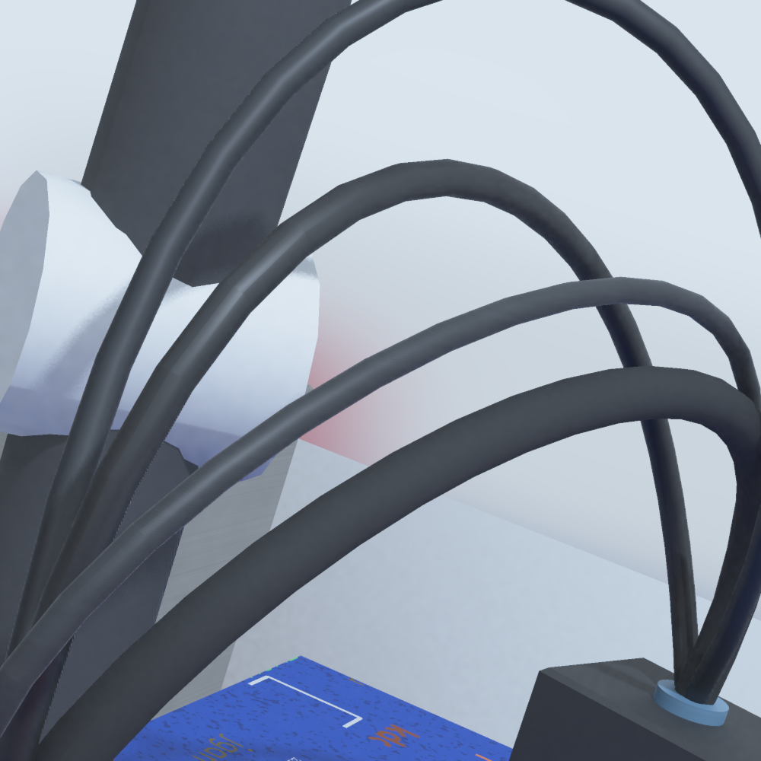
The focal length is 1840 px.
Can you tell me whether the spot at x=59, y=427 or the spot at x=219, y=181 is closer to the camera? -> The spot at x=219, y=181
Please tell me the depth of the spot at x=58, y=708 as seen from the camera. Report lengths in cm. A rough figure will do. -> ~52 cm
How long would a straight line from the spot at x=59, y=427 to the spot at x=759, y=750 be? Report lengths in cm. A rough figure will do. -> ~24 cm
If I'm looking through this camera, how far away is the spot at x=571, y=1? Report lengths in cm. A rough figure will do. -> ~45 cm
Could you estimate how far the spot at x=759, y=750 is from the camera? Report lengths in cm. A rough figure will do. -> ~58 cm
